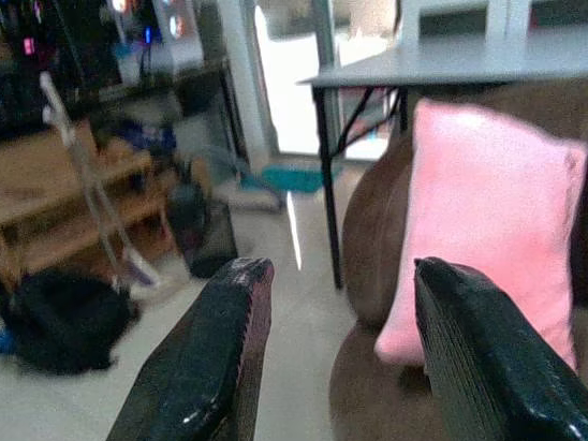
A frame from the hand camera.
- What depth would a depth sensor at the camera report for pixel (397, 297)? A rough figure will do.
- Roughly 59 centimeters from the viewpoint.
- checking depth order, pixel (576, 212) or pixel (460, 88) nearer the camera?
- The nearer one is pixel (576, 212).
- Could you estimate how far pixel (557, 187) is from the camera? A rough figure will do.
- 60 centimeters, roughly.
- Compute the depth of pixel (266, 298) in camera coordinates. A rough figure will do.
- It's roughly 9 centimeters from the lens.
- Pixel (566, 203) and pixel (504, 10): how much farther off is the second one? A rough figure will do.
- 77 centimeters.
